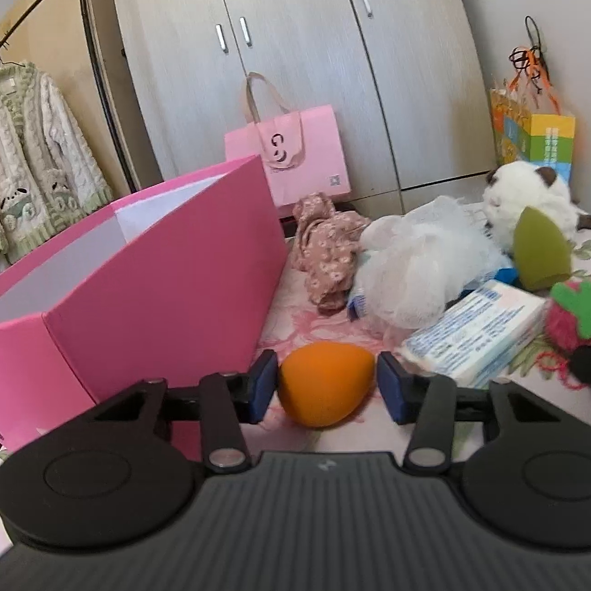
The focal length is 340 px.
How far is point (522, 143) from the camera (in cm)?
58.2
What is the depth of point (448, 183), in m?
0.996
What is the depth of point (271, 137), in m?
0.842
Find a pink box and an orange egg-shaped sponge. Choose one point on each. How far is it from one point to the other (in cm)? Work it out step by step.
Pink box: pixel (164, 282), depth ≈ 13.3 cm
Orange egg-shaped sponge: pixel (326, 379), depth ≈ 13.8 cm
Difference in the image plane ≈ 8.0 cm
Depth difference = 13.8 - 13.3 = 0.5 cm
Straight-line distance = sqrt(difference in the image plane^2 + depth difference^2) = sqrt(8.0^2 + 0.5^2) = 8.0 cm
